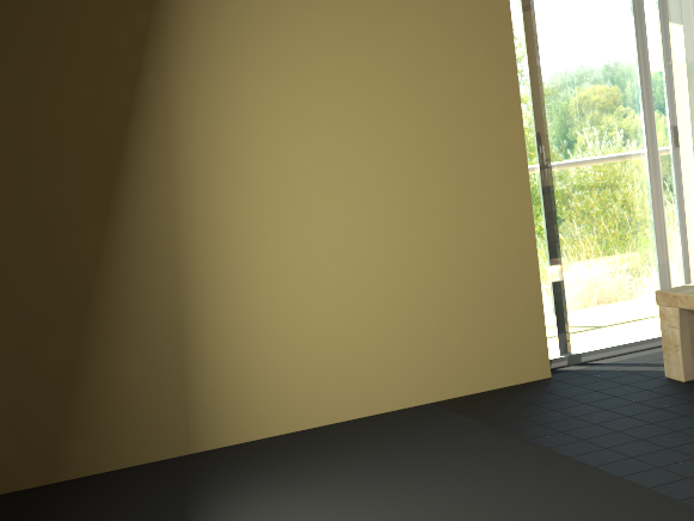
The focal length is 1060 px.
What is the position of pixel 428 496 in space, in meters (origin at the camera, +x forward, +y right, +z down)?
(3.55, 0.27, 0.79)

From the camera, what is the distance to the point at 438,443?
13.7 feet

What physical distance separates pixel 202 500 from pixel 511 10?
2.80 metres

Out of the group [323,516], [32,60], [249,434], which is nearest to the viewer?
[323,516]

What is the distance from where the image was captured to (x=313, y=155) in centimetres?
466

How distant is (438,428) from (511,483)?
2.85ft

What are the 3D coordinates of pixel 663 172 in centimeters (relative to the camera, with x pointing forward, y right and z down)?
(552, 165, -46)

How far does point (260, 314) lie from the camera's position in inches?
181

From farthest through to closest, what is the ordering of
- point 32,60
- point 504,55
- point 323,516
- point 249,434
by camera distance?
1. point 504,55
2. point 249,434
3. point 32,60
4. point 323,516

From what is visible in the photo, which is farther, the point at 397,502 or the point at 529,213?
the point at 529,213

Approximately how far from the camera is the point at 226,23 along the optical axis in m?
4.51

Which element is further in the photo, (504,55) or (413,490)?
(504,55)

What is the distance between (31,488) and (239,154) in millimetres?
1629

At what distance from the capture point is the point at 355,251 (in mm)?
4746

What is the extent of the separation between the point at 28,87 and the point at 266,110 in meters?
0.99

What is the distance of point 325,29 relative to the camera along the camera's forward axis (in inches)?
183

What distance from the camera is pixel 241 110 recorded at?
454cm

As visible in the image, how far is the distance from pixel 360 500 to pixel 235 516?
428 mm

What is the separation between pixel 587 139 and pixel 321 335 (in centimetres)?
173

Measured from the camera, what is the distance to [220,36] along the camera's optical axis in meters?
4.50

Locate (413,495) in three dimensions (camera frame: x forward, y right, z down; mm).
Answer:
(3583, 227, 797)

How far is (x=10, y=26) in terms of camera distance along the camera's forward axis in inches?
166
